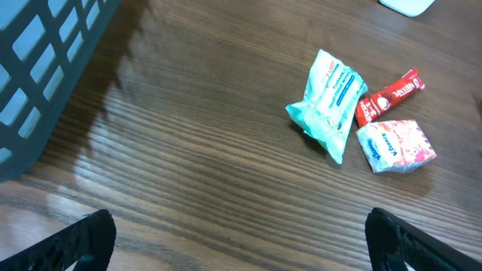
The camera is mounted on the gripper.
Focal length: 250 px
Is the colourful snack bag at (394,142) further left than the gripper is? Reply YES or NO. NO
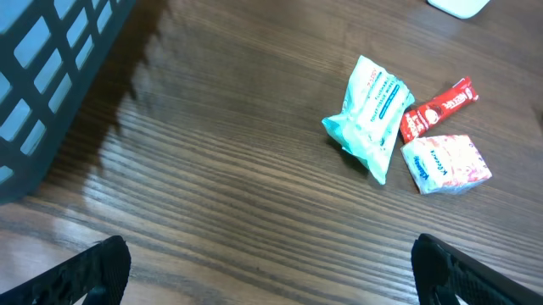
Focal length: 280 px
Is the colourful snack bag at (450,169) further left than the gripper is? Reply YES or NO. NO
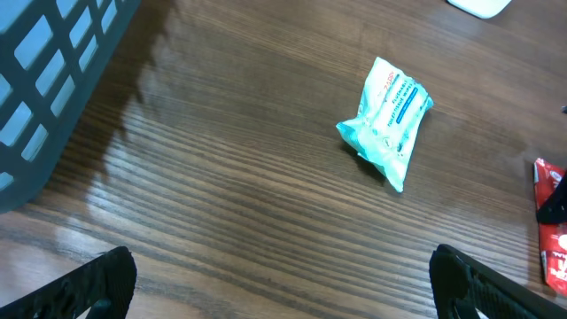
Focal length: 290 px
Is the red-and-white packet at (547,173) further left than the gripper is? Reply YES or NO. NO
